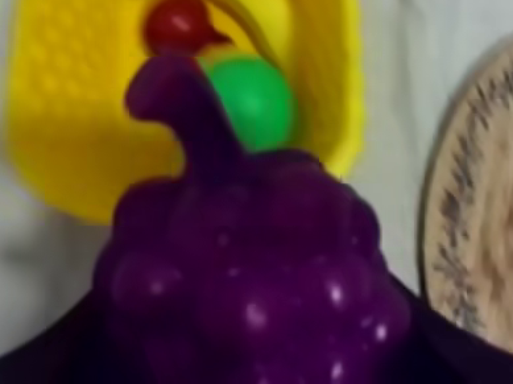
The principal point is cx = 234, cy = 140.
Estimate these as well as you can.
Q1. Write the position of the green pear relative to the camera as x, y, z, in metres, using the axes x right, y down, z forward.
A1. (0.013, -0.026, 0.323)

